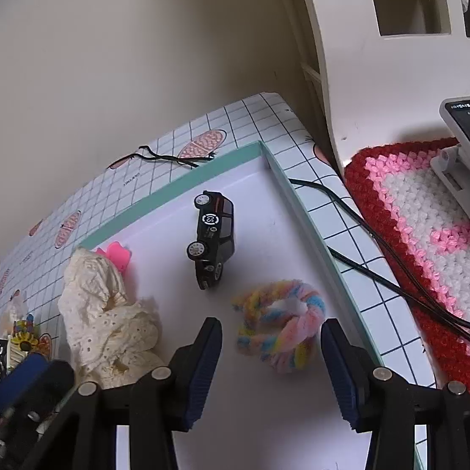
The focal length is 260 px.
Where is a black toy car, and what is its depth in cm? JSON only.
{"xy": [213, 246], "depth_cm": 16.2}
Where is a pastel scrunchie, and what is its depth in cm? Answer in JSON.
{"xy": [288, 350], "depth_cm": 12.1}
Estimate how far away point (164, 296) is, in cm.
19.0
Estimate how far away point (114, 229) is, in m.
0.230
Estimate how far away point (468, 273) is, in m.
0.142
